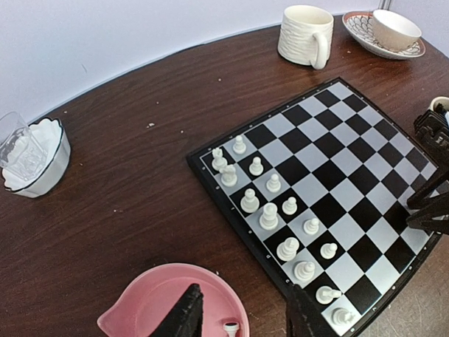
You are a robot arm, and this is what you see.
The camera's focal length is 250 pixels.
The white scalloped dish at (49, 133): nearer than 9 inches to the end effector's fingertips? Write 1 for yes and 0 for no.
0

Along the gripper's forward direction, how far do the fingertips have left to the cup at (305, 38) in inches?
14.3

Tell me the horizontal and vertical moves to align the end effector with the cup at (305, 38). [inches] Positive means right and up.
4.0, 5.2

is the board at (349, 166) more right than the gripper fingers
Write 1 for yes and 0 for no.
1

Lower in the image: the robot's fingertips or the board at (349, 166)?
the robot's fingertips

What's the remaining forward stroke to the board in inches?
7.8

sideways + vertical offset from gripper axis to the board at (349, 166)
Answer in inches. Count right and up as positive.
5.1, -1.2

